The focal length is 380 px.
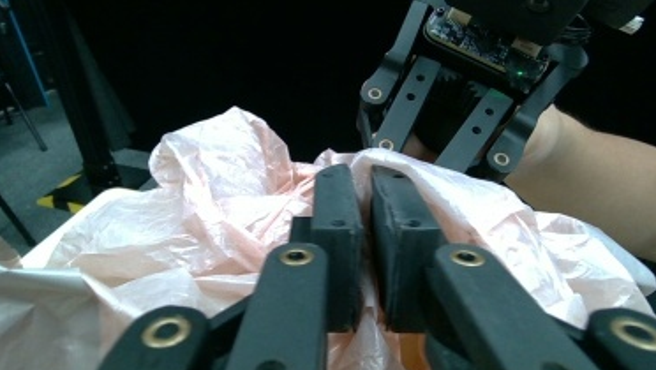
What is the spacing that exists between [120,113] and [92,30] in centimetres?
33.3

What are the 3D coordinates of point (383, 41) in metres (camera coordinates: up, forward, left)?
(0.411, 1.089, -0.159)

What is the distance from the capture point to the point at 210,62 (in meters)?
1.303

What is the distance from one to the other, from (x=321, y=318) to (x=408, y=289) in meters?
0.029

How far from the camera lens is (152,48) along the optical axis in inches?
52.86

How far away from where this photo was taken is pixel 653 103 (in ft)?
3.118

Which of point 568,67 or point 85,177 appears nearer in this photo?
point 568,67

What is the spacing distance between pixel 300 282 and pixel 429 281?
1.04 inches

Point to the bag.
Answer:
[219, 187]

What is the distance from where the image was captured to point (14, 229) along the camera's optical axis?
4.785ft

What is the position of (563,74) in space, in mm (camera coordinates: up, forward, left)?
(45, 153, -95)

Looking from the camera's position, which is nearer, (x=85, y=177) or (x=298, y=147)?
(x=298, y=147)

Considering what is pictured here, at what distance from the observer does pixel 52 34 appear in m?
1.317

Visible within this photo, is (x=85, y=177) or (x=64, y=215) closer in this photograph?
(x=64, y=215)

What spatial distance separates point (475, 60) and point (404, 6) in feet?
3.168

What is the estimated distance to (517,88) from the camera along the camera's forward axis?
0.498 ft

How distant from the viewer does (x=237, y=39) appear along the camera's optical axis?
1223mm

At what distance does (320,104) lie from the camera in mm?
1272
